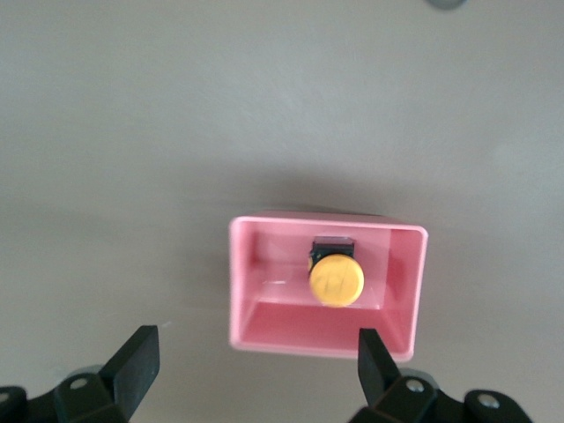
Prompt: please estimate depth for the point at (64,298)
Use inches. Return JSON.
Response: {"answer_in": 14.3}

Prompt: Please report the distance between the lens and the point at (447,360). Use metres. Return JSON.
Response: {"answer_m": 0.349}

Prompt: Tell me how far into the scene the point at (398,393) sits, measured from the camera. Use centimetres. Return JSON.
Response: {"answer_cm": 10.1}

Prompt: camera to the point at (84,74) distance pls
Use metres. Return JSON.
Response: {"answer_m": 0.323}

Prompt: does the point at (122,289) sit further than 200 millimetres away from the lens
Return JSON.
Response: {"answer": true}

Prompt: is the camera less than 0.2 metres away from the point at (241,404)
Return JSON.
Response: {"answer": false}

